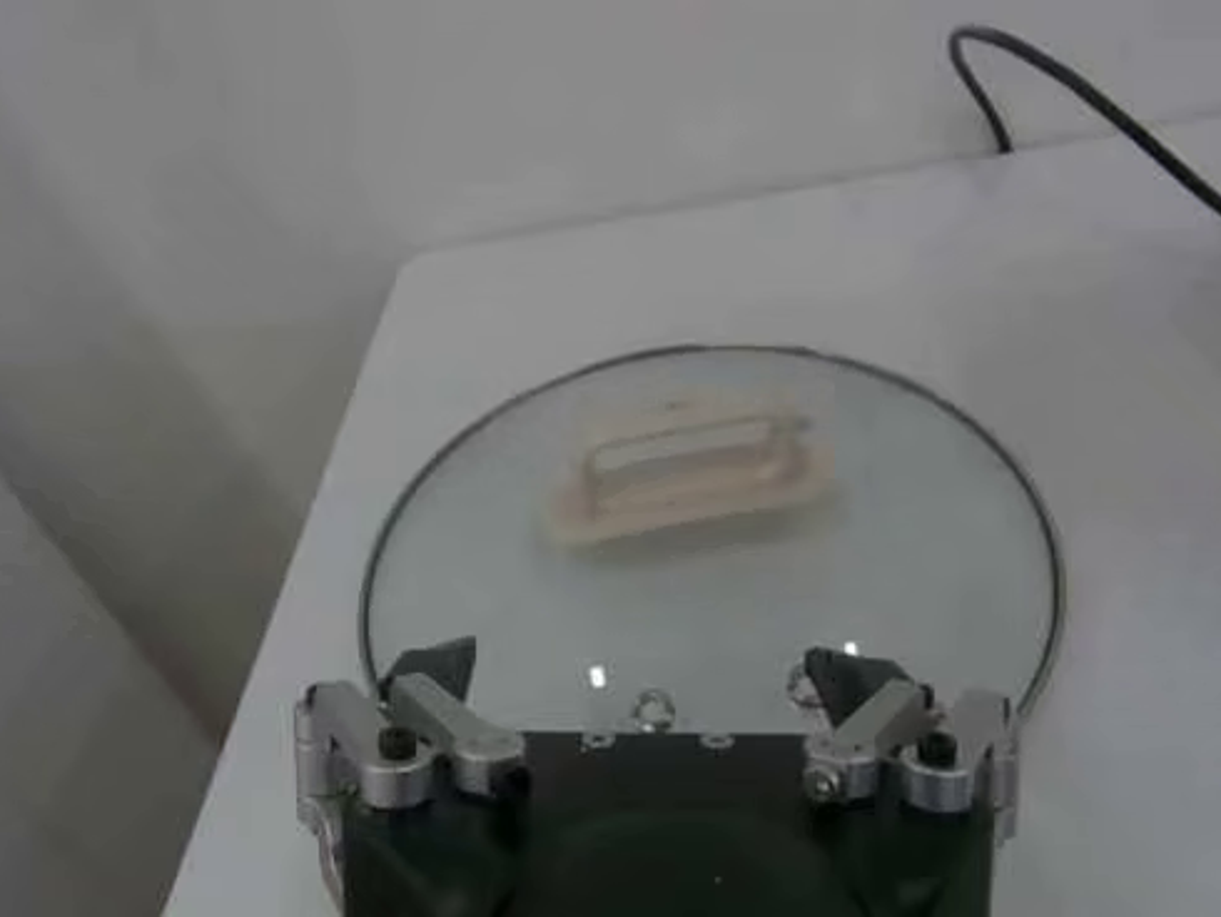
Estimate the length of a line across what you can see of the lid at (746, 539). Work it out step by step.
Physical size ≈ 28.2 cm
Edges: (380, 539), (1052, 539)
Size in pixels = 1052 − 380 = 672 px
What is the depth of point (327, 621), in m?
0.350
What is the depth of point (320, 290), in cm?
64.2
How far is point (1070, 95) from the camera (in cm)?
58.4
